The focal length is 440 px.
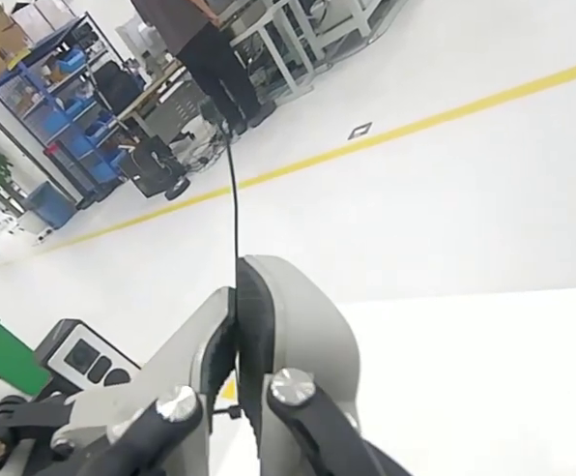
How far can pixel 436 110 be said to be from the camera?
7.791 feet

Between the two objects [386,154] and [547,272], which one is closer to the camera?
[547,272]

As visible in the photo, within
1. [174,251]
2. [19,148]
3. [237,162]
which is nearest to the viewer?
[174,251]

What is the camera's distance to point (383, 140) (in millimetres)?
2451

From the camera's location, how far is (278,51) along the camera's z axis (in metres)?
3.644

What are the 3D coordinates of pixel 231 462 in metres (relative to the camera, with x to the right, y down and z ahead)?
(-0.058, 0.227, 0.407)

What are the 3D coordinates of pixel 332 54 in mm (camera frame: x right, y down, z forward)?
(343, -1531, 3944)

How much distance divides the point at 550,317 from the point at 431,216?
4.809 feet

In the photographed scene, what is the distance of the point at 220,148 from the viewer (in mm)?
3843

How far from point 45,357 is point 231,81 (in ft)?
11.884

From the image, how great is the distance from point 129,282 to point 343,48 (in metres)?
2.652

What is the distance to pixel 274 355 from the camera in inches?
3.67

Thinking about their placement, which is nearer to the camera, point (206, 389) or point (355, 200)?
point (206, 389)

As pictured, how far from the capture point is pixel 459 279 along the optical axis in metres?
1.492

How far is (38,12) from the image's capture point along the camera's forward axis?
431.4 centimetres

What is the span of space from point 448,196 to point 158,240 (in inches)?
79.40

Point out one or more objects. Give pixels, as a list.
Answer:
- thin black zip tie [235,201]

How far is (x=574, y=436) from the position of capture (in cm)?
29.4
